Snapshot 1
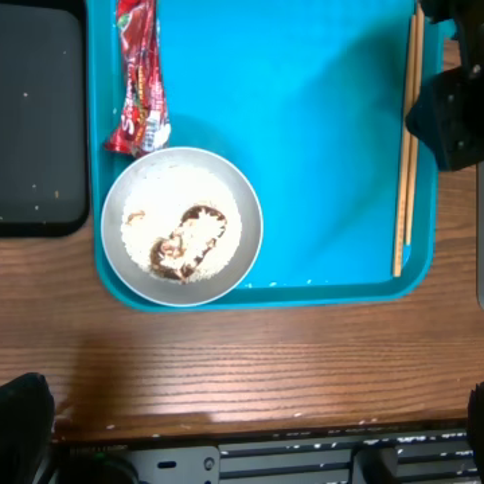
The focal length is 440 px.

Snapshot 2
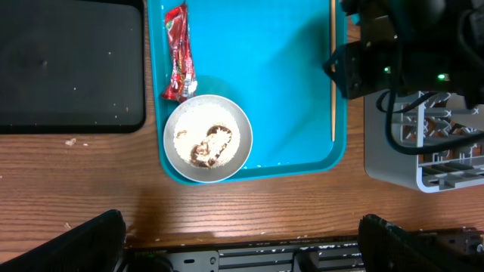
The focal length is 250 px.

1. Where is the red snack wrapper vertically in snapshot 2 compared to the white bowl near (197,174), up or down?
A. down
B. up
B
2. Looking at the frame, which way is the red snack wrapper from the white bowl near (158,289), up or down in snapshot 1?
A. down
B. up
B
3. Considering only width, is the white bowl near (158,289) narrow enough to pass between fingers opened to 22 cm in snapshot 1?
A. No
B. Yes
B
